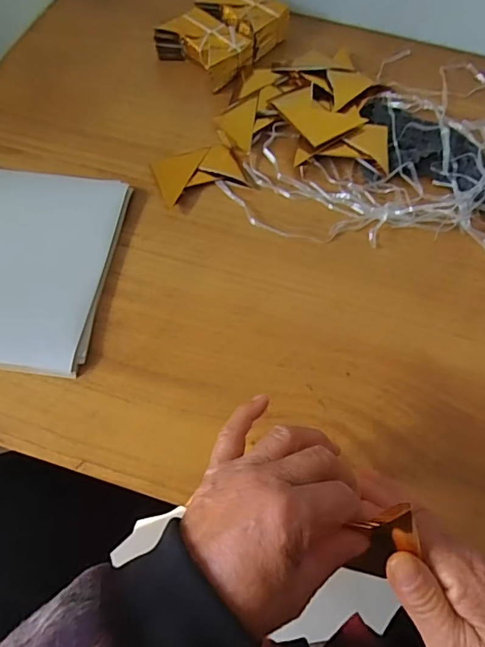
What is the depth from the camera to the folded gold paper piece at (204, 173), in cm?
52.9
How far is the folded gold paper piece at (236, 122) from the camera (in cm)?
55.2
